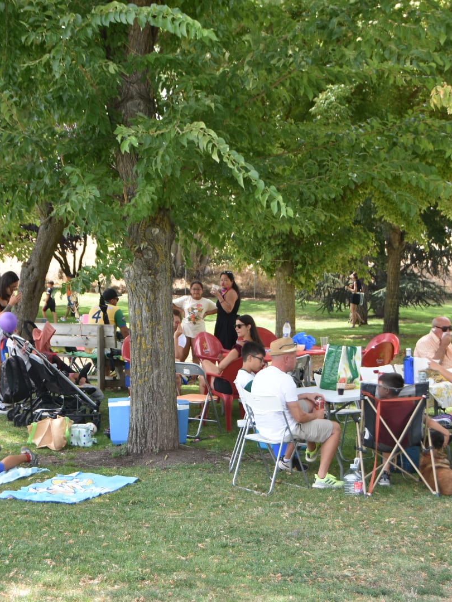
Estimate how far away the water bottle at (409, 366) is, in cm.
766.4
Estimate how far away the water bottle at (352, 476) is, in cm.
655.5
